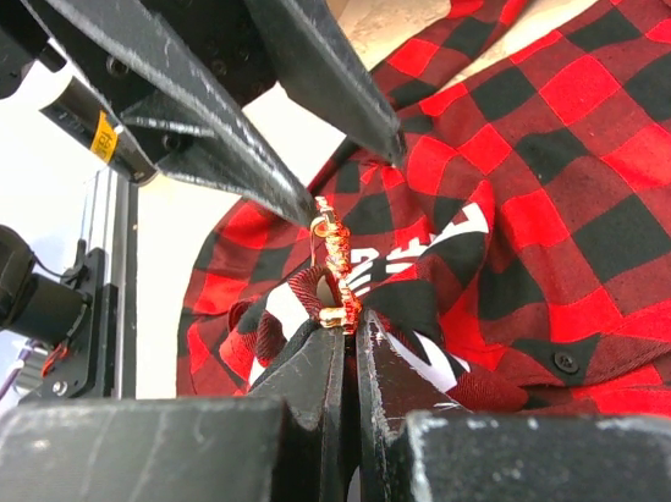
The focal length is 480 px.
Q: Point (65, 149) and point (171, 56): distance (m)? Just the number.
A: 0.674
Q: point (152, 379) further than 0.7 metres from cam
Reply YES or NO.
A: NO.
Q: is point (284, 271) behind point (65, 149) depth-wise
Reply YES or NO.
A: NO.
Q: Estimate the distance that separates point (152, 379) and point (284, 271). Measure in m. Just the number.
A: 0.159
Q: Tell me how far into the scene point (11, 335) sits, measured from the camera. Measure in m. Just the number.
A: 0.627
Q: Compare the depth of point (88, 145) and point (171, 56); which is closer to the camera?
A: point (171, 56)
Q: Could you work out the distance between point (56, 182) and point (11, 335) (m)? Just the number.
A: 0.234
